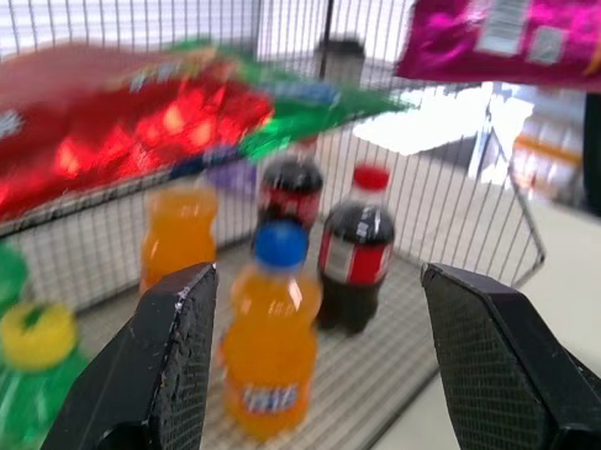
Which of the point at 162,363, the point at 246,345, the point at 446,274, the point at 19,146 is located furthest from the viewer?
the point at 246,345

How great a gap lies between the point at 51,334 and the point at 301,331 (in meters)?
0.15

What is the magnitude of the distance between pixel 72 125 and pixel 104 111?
0.01m

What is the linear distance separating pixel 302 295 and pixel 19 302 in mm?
180

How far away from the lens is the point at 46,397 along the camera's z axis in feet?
0.69

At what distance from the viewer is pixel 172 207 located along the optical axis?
0.36 m

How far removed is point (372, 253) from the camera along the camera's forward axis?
15.27 inches

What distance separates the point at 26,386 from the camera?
0.684ft

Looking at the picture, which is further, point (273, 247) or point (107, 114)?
point (273, 247)

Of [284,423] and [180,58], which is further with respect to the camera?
[284,423]

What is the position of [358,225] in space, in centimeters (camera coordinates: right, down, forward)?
(4.5, 0.0, 38.4)

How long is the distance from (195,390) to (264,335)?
0.715 feet

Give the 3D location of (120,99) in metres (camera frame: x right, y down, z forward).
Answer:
(-0.066, -0.046, 0.176)

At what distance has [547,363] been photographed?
6.6cm

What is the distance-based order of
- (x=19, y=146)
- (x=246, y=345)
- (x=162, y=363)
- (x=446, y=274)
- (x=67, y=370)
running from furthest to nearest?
(x=246, y=345)
(x=67, y=370)
(x=19, y=146)
(x=446, y=274)
(x=162, y=363)

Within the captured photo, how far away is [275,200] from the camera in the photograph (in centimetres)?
45.2

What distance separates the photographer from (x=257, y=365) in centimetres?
30.0

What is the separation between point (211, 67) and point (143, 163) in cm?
6.2

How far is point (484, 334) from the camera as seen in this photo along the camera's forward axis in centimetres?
7.6

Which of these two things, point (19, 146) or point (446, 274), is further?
point (19, 146)

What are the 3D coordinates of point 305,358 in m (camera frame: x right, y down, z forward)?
(0.003, 0.086, 0.311)

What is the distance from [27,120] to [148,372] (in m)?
0.13

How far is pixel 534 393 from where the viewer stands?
0.205ft
